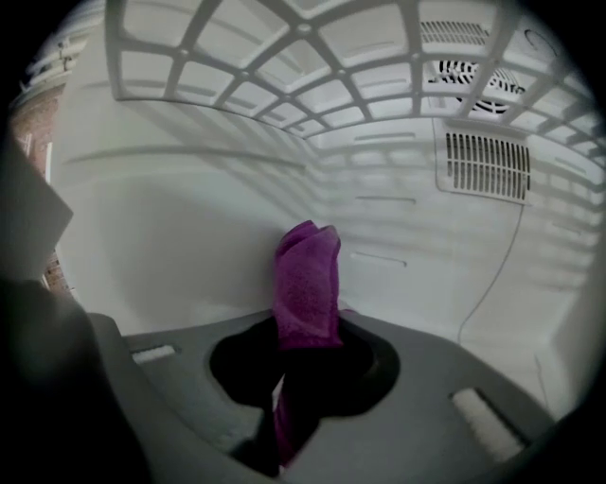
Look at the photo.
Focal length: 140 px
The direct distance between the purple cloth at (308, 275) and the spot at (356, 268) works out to 8.9 cm.
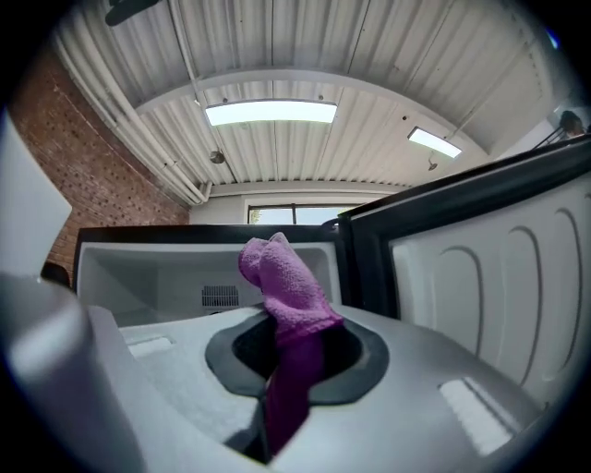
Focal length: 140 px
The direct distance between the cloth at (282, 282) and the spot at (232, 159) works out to 232.8 cm.
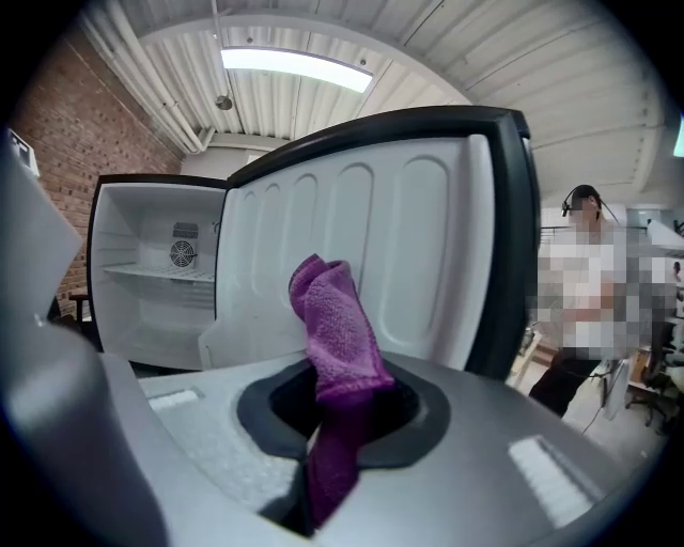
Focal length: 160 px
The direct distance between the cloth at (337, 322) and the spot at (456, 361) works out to 7.6 cm.
